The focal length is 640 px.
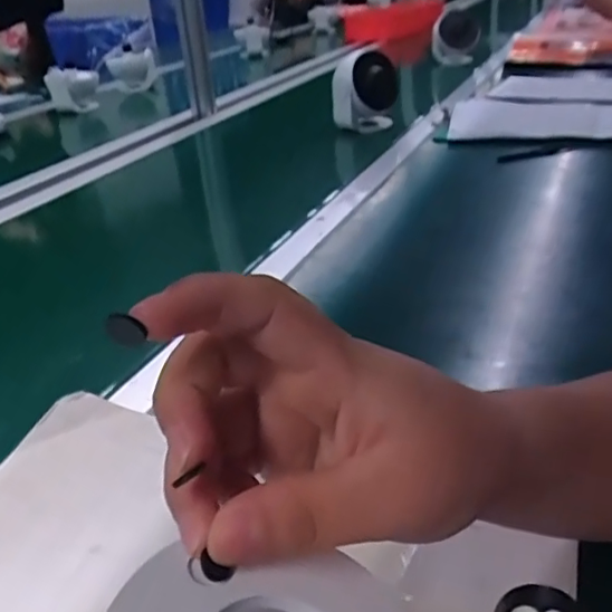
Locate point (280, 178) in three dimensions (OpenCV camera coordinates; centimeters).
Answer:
(-5.1, -25.8, 128.6)

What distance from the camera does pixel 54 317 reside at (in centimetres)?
216.4

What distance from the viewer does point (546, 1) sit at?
223.1 centimetres

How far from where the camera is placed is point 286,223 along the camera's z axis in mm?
1331

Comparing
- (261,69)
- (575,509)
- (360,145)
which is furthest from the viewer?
(261,69)

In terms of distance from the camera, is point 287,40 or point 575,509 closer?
point 575,509

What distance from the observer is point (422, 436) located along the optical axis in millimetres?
178

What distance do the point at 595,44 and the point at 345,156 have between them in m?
1.02

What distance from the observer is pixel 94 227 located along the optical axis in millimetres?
2092

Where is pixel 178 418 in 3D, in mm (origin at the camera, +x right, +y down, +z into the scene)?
(-34, 30, 168)

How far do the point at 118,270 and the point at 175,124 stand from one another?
99.6cm

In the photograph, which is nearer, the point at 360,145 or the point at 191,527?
the point at 191,527

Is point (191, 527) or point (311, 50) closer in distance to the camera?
point (191, 527)

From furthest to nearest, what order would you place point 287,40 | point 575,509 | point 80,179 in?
1. point 287,40
2. point 80,179
3. point 575,509

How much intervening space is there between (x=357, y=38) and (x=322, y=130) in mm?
978

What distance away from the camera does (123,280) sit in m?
2.21

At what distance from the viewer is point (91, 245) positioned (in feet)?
6.92

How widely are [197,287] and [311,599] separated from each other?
93 millimetres

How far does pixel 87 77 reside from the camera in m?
1.41

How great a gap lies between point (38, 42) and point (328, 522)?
195.5cm

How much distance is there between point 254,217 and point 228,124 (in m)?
0.20

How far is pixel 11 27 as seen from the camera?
1.71 meters

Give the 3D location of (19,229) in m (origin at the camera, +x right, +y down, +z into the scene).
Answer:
(-0.865, -0.231, 1.927)
